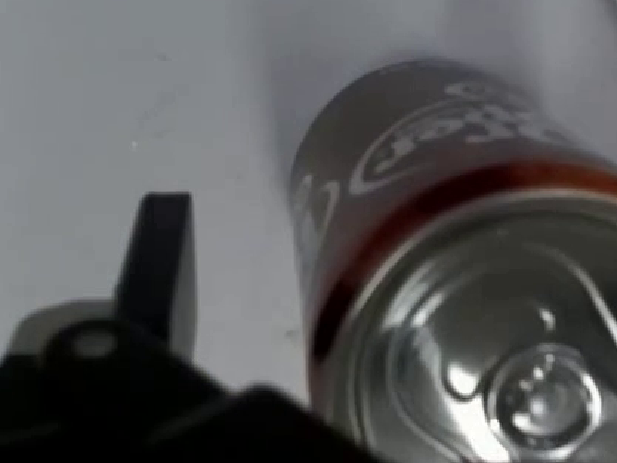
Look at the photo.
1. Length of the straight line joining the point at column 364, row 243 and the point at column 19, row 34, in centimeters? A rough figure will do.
~12 centimeters.
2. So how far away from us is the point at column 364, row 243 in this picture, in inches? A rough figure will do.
~5 inches.
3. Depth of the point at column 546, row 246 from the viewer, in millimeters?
~132 millimeters.
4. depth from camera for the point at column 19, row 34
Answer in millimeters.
~224 millimeters.
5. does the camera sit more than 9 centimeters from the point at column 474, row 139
Yes.
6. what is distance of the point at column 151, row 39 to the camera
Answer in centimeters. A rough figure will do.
~22 centimeters.
